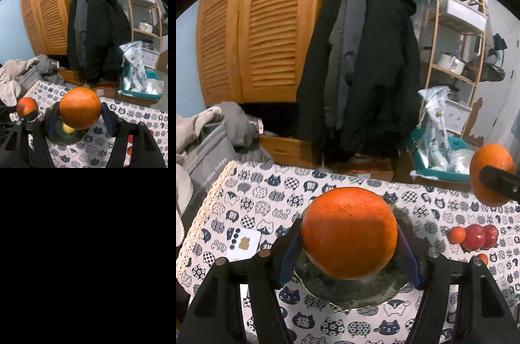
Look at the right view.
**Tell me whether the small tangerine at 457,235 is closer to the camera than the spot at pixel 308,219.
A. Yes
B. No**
B

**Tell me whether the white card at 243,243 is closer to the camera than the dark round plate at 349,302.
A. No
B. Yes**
A

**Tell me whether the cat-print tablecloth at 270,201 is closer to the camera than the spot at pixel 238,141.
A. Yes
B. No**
A

